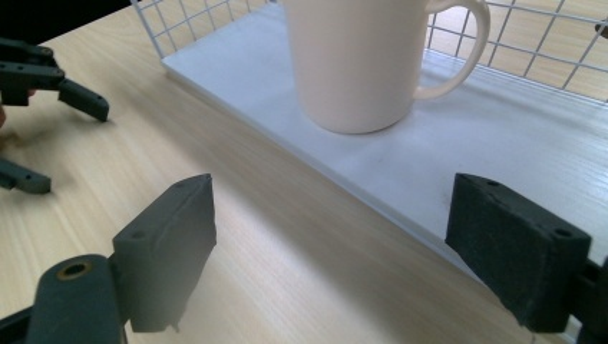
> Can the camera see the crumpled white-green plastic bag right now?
No.
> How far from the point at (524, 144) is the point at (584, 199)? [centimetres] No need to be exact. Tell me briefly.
Estimated: 4 cm.
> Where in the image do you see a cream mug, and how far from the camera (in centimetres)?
(359, 65), 17 cm
